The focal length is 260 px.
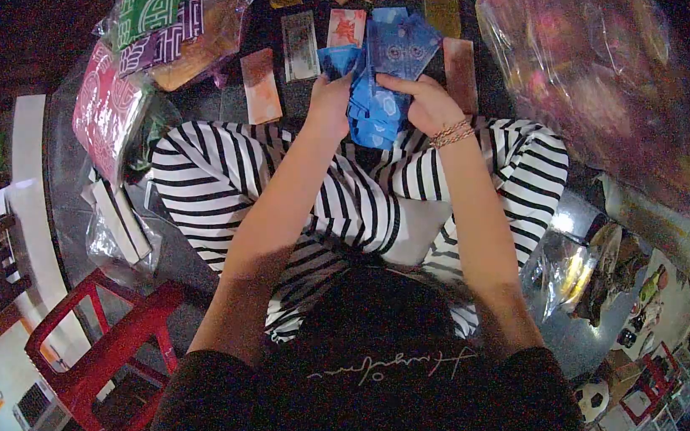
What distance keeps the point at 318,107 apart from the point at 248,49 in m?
0.272

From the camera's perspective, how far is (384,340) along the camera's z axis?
0.342 m

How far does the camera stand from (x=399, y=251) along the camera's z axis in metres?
0.375

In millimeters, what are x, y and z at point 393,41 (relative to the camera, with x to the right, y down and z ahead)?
(68, -243, 295)

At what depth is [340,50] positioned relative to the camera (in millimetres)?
310

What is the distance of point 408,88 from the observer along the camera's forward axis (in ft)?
0.993

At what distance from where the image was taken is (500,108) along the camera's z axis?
413 mm

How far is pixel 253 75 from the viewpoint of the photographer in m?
0.425

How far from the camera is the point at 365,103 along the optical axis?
1.034 feet

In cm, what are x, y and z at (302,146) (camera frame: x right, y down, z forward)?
(-5.1, -8.5, 30.5)

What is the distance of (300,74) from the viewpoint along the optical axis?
418mm

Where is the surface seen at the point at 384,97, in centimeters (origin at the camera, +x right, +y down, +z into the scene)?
(5.3, -15.8, 31.8)

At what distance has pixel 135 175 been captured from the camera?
20.34 inches

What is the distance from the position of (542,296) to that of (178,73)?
75.8 cm

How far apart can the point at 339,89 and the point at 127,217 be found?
0.653 m
